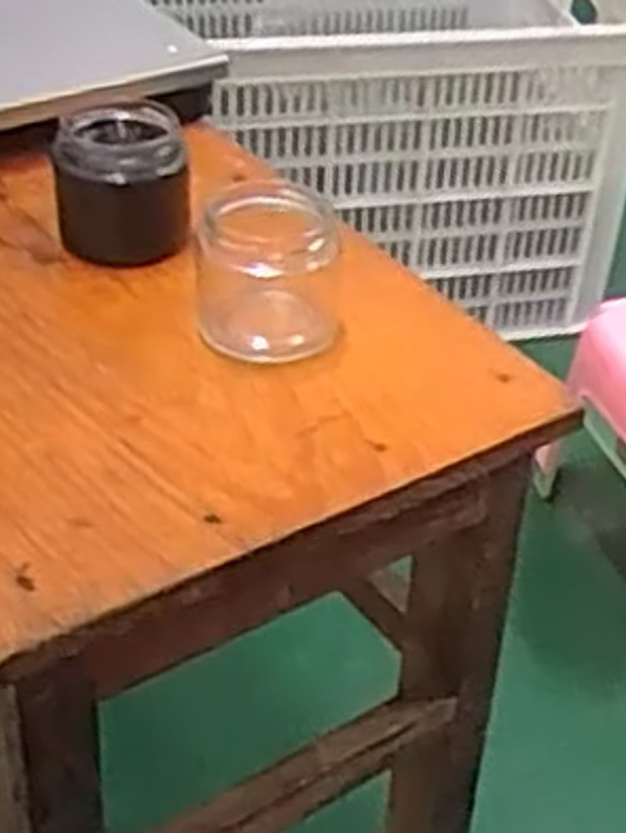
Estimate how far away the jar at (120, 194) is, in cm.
68.6
